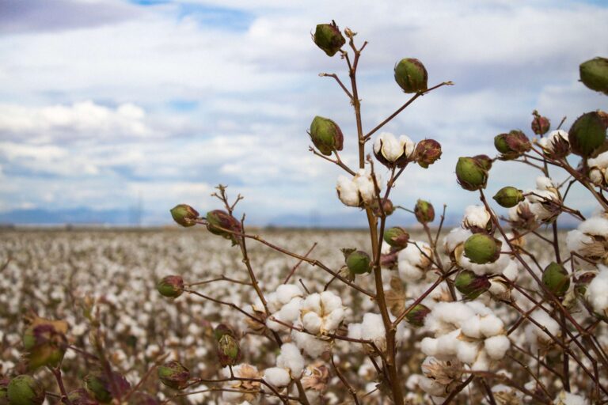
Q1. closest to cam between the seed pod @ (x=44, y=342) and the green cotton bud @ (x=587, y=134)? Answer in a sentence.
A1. The closer one is the seed pod.

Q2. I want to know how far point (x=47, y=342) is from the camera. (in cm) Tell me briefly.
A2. Somewhere near 75.2 cm.

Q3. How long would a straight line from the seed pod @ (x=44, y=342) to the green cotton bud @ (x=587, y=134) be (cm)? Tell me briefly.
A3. About 50.5 cm, straight-line.

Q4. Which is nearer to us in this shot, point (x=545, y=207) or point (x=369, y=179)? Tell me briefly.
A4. point (x=369, y=179)

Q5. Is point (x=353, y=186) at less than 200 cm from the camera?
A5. Yes.

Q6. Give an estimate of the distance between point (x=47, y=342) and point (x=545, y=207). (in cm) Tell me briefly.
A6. About 55.1 cm, straight-line.

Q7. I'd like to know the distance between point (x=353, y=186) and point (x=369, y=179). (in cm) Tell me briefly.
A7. Estimated: 1.6 cm.

